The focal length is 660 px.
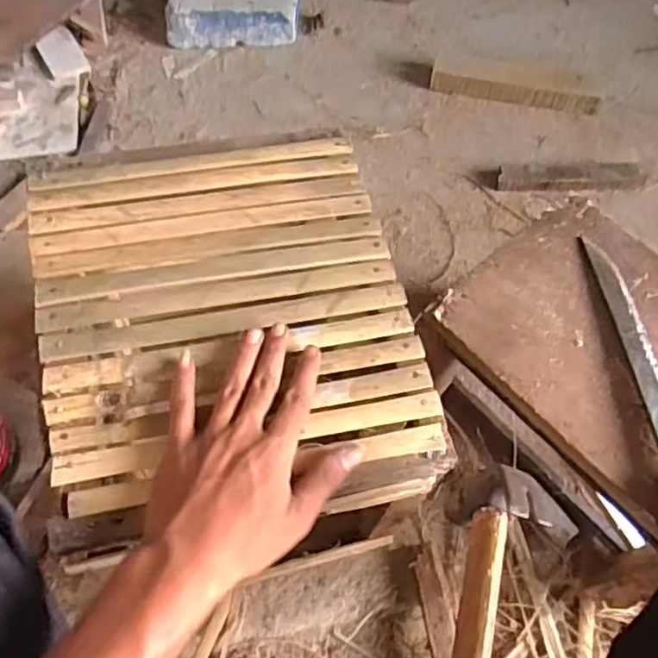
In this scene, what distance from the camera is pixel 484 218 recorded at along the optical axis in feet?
3.102

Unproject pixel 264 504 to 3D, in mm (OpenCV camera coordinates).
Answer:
(-38, 103, 389)

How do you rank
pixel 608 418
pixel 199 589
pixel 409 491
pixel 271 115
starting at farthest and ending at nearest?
pixel 271 115, pixel 608 418, pixel 409 491, pixel 199 589

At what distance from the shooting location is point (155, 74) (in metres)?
1.078

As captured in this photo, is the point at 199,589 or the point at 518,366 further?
the point at 518,366

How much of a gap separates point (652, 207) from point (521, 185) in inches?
7.52

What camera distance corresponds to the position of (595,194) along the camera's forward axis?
961 mm

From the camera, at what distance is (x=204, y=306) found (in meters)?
0.489

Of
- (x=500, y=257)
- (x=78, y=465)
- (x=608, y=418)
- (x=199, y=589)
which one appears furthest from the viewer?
(x=500, y=257)

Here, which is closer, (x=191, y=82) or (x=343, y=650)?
(x=343, y=650)

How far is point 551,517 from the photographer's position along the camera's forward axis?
72.0 centimetres

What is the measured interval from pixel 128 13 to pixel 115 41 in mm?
80

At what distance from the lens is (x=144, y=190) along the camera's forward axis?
53.6 cm

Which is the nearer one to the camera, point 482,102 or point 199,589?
point 199,589

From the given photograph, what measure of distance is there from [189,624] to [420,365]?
0.230 meters

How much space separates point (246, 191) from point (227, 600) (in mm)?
418

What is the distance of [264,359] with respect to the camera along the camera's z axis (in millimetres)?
453

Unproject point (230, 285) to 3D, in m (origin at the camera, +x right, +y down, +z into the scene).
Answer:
(-0.073, -0.032, 0.497)

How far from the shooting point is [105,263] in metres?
0.503

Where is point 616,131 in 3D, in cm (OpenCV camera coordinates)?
(44.6, -30.6, 103.3)

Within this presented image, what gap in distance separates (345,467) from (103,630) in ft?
0.545

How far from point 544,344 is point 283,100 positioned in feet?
2.122

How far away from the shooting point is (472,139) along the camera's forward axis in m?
1.018
